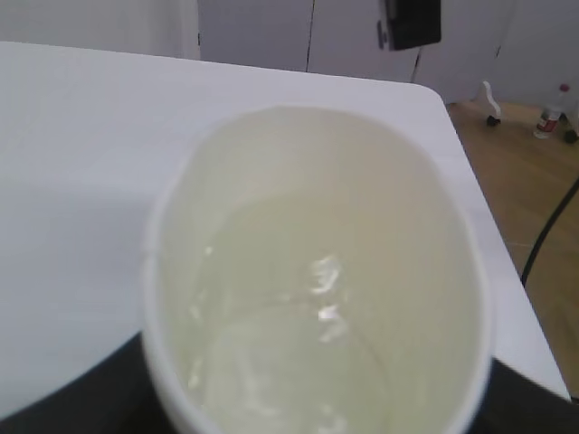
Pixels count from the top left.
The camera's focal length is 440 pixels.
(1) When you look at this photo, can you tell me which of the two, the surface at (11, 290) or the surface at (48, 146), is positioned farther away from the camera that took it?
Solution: The surface at (48, 146).
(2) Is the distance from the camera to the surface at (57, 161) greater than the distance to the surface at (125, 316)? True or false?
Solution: True.
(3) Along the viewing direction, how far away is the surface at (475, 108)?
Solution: 1830 millimetres.
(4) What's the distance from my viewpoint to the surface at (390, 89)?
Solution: 483 millimetres.
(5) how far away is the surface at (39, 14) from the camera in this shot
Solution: 727 millimetres.
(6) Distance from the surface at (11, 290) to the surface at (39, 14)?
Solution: 650 millimetres.
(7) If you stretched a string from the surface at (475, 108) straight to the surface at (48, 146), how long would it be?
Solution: 1792 millimetres.
